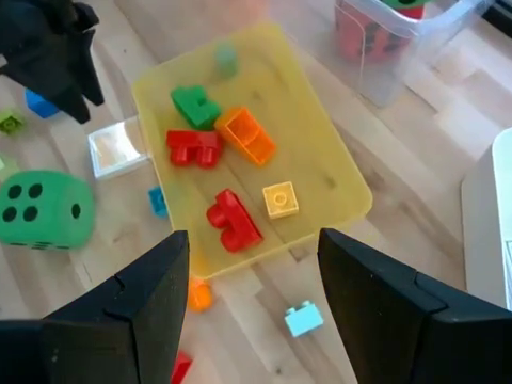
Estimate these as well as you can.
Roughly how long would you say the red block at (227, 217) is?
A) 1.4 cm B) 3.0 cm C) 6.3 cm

C) 6.3 cm

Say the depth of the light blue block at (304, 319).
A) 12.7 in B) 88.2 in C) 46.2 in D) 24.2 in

A) 12.7 in

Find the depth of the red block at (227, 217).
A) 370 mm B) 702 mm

A) 370 mm

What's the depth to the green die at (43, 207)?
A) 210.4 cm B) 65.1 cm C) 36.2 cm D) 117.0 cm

C) 36.2 cm

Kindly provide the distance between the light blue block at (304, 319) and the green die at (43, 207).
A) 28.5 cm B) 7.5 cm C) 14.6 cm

A) 28.5 cm

